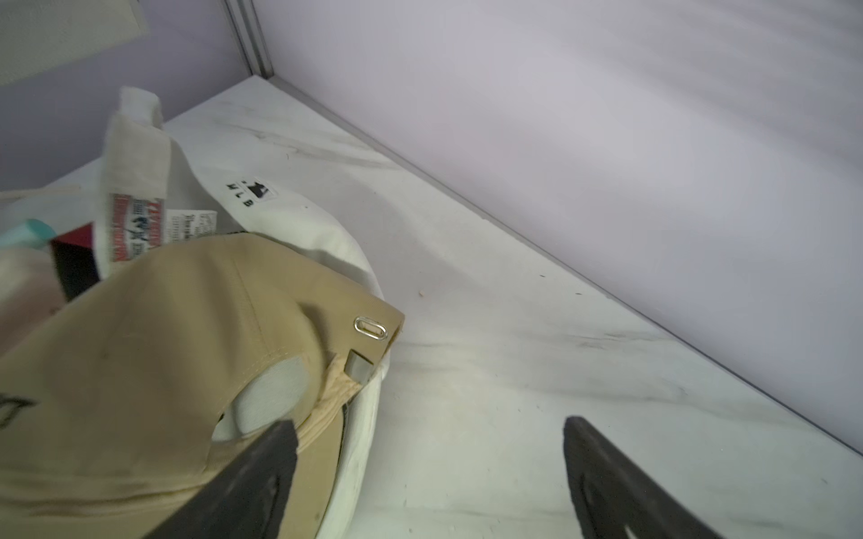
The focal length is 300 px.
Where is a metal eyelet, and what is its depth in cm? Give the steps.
Position in the image: (371, 328)
Edges: (354, 321), (387, 335)
Apparent size = √((387 − 354)² + (335 − 321)²) = 36 px
Actual size ≈ 2.4 cm
Depth = focal length × actual size / apparent size = 300 × 2.4 / 36 = 20.0 cm
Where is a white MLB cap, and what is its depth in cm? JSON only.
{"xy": [299, 220], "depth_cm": 23.4}
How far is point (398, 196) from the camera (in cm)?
40.1
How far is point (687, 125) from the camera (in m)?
0.232
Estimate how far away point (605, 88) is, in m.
0.248
